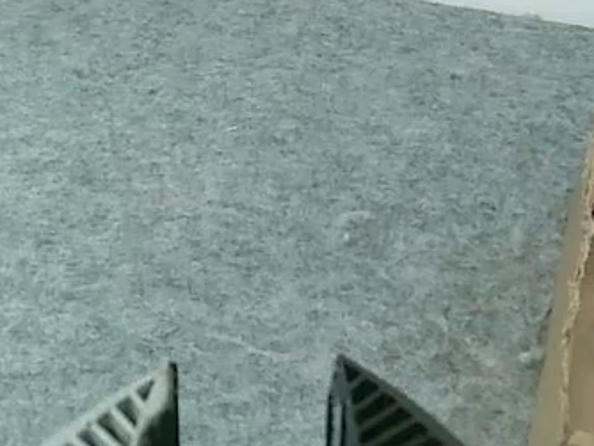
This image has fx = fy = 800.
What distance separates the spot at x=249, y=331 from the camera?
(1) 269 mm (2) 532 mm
1
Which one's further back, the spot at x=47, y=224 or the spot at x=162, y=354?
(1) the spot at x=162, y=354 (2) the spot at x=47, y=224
2
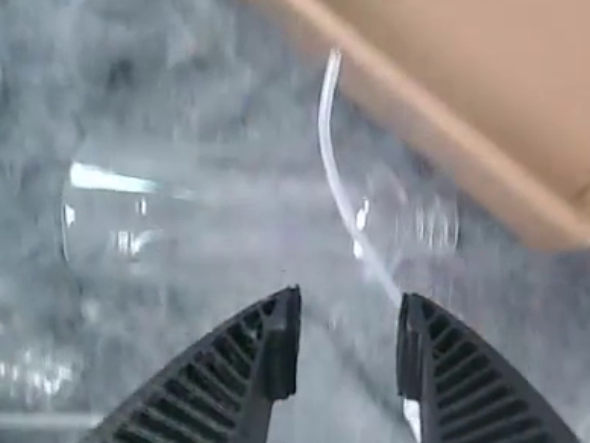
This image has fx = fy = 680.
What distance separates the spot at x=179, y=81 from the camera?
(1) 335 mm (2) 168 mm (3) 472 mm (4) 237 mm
4
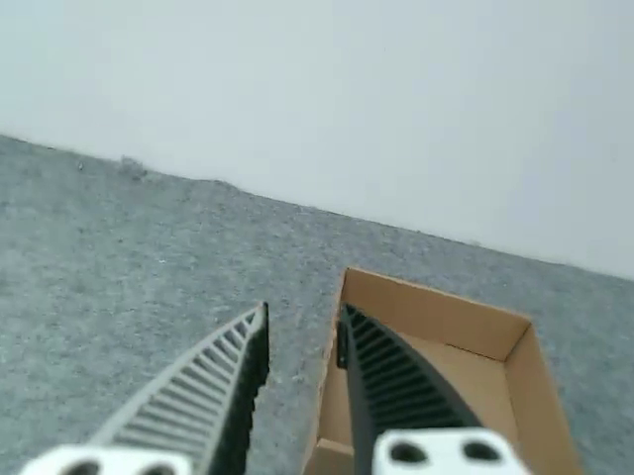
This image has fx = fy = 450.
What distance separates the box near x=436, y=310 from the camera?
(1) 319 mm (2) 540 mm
1
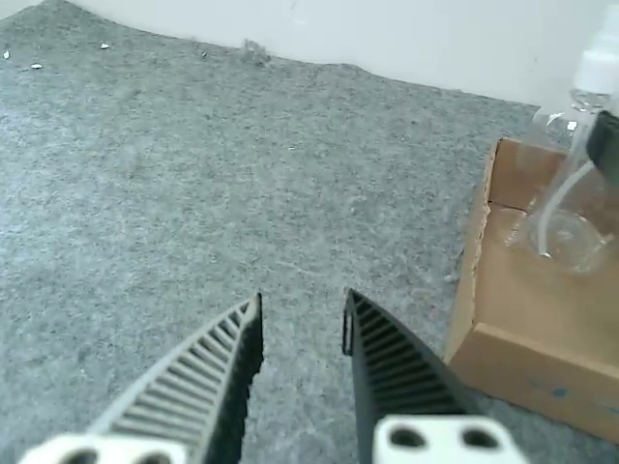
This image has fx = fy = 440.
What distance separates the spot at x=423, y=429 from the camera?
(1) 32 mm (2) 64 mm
2
